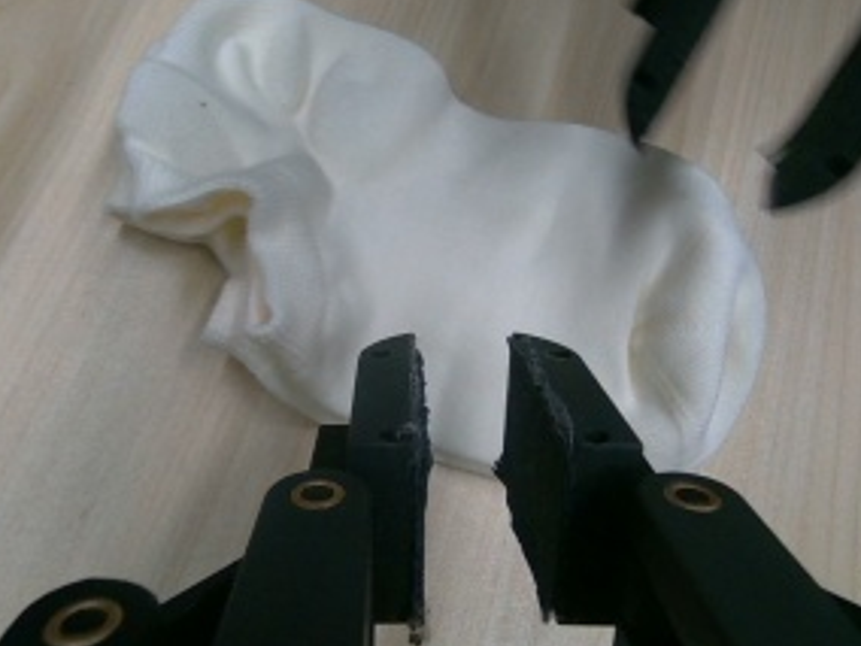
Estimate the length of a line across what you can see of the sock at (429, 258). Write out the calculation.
True size ≈ 15.1 cm
Edge pixels: (117, 124), (746, 394)
Apparent size = √((746 − 117)² + (394 − 124)²) = 685 px
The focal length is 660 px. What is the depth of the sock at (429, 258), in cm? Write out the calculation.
Depth = focal length × true size ÷ apparent size = 660 × 15.1 ÷ 685 = 14.5 cm
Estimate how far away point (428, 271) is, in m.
0.15
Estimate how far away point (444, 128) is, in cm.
16.5
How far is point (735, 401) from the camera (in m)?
0.15
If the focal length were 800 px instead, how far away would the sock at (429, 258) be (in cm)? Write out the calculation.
Depth = focal length × true size ÷ apparent size = 800 × 15.1 ÷ 685 = 17.6 cm
